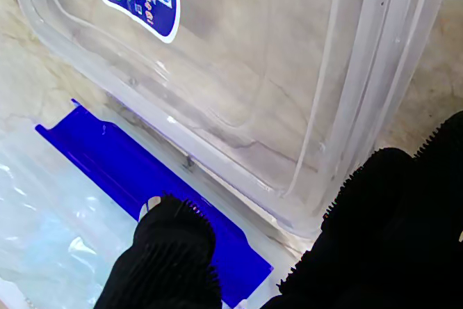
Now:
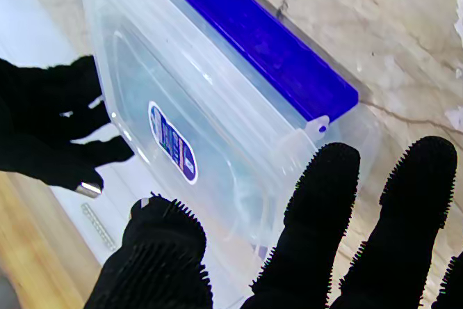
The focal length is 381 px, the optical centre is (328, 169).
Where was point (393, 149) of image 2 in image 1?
hidden
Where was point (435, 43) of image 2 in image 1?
hidden
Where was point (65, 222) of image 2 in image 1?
out of view
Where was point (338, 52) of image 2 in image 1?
[254, 203]
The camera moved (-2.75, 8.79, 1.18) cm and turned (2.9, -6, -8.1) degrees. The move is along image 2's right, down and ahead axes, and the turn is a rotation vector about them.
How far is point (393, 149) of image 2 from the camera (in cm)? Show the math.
Match in image 1: hidden, so can't triangulate
Depth by eye ≈ 20.5 cm
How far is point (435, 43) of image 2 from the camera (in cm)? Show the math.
Match in image 1: hidden, so can't triangulate
Depth by eye ≈ 16.3 cm
